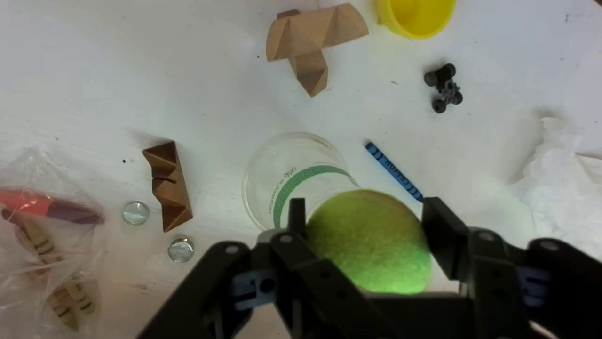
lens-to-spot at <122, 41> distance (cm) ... 24
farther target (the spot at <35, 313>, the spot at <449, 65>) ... spot at <449, 65>
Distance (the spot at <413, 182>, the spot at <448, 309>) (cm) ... 25
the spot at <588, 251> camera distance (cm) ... 34
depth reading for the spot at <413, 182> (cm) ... 33
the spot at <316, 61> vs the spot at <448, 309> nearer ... spot at <448, 309>
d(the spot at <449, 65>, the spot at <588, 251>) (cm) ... 24
